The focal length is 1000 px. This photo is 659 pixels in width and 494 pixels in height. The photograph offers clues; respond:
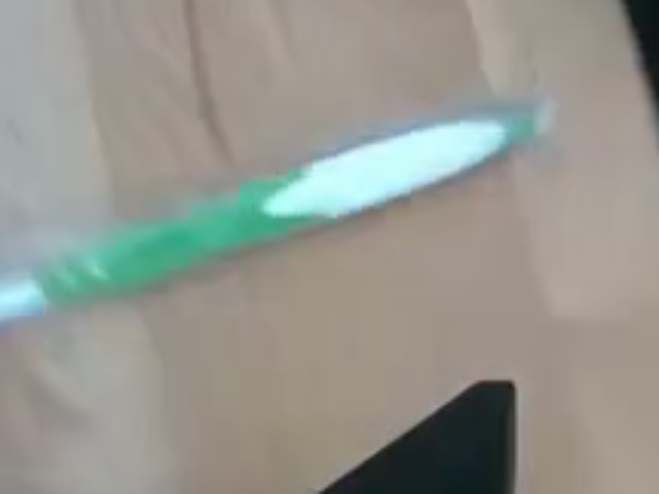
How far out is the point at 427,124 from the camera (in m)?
0.25

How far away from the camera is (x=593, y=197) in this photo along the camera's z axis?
25.0 centimetres

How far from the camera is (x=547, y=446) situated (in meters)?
0.23

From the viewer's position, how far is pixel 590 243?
0.25 meters

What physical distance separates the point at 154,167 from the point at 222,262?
0.088 ft

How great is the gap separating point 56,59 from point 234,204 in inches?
2.02

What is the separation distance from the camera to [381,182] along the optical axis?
0.24 metres

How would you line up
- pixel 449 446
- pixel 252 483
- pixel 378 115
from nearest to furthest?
pixel 449 446 < pixel 252 483 < pixel 378 115

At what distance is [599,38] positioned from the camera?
0.853ft

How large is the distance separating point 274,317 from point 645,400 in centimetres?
9.2

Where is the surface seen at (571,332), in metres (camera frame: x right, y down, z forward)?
(0.060, 0.021, 0.242)

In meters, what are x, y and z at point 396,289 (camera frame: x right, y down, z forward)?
(0.017, 0.010, 0.241)

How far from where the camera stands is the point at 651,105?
0.26 meters

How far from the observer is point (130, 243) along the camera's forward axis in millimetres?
237

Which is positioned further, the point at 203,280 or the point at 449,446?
the point at 203,280

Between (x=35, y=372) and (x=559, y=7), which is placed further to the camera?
(x=559, y=7)

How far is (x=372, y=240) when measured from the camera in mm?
243

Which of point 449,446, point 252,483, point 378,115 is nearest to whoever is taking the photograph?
point 449,446

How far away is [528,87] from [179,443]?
120mm

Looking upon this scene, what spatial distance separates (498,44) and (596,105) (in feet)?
0.10

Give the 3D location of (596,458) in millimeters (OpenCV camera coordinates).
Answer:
(64, 52, 235)

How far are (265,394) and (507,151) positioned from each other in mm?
83

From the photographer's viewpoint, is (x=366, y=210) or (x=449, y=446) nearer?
(x=449, y=446)
